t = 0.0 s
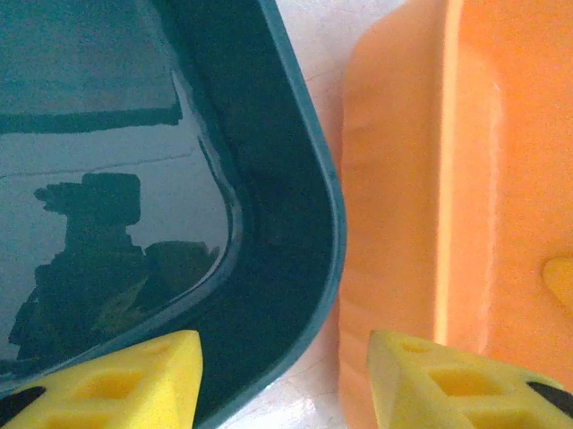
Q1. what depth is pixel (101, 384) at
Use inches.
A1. 2.8

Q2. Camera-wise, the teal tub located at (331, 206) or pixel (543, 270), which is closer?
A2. teal tub located at (331, 206)

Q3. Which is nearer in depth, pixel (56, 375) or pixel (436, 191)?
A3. pixel (56, 375)

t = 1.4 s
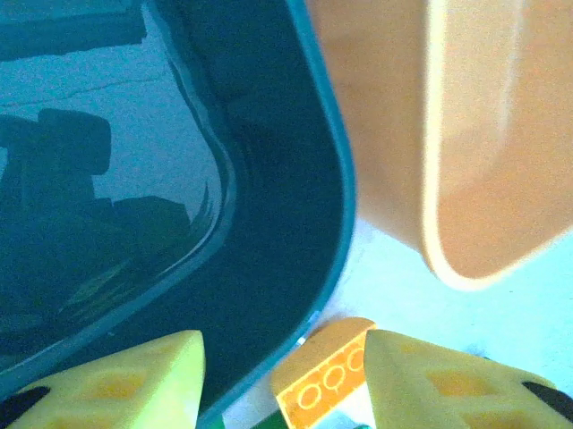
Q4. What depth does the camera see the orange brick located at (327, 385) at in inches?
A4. 6.9

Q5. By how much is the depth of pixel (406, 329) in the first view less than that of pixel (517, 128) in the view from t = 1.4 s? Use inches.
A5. 3.3

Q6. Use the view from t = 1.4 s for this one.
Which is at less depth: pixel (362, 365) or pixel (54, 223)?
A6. pixel (54, 223)

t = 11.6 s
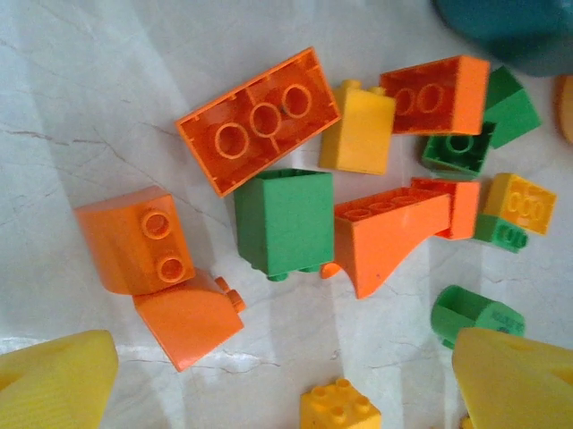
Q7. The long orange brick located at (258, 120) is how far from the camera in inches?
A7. 5.5

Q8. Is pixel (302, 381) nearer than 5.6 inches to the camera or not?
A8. No

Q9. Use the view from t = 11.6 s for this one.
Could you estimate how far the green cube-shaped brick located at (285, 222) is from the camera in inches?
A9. 5.4

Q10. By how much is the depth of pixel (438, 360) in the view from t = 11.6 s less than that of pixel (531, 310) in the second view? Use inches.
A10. 2.5

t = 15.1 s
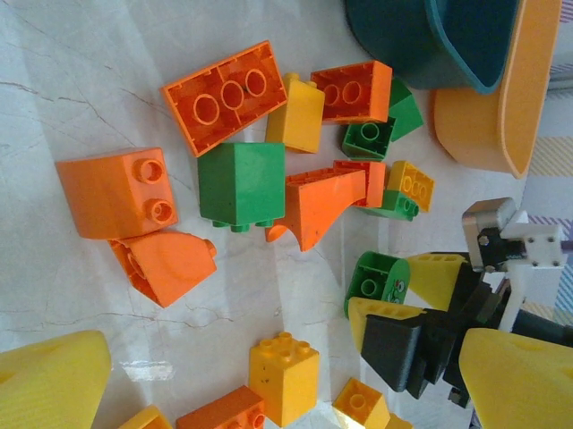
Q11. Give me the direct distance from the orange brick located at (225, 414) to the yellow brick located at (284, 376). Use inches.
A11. 1.5

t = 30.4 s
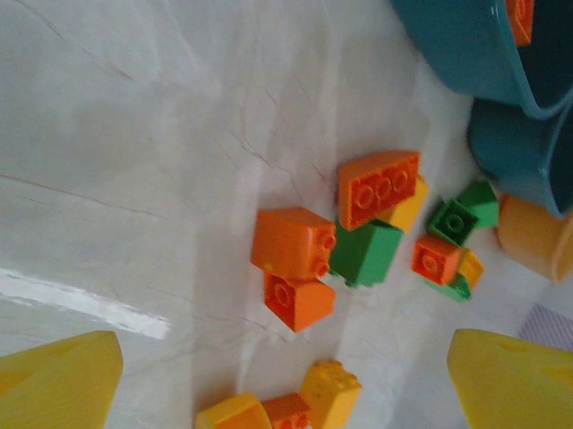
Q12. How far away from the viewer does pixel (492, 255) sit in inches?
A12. 17.4

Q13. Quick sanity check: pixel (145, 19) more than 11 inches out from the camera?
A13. No

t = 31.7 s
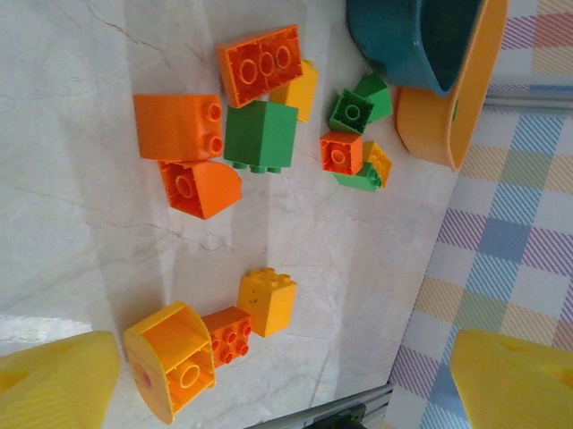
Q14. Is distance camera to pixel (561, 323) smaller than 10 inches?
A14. No

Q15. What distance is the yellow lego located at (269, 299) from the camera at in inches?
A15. 10.0

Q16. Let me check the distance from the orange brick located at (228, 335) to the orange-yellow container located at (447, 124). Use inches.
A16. 12.2

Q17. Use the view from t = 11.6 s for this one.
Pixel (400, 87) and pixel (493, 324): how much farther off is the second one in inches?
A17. 1.8

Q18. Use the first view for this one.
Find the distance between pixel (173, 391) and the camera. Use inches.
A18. 2.8

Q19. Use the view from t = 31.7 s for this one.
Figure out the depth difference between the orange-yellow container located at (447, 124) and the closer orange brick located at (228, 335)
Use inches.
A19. 5.3

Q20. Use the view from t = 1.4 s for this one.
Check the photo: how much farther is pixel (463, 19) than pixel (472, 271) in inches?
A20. 2.2

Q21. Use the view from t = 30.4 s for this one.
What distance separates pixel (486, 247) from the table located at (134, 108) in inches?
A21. 16.6

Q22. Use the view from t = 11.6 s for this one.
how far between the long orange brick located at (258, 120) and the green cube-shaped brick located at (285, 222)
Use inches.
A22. 1.7

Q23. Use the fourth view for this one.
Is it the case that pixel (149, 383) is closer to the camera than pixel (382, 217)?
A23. Yes

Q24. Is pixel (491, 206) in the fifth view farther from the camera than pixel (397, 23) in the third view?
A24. Yes

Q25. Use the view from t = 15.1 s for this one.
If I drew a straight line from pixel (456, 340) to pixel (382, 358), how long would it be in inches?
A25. 2.0

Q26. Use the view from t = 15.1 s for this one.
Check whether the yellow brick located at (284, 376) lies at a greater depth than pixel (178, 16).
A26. Yes

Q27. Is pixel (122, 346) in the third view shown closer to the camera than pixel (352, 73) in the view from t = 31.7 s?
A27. Yes

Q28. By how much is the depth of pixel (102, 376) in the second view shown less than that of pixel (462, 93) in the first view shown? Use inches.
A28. 6.3

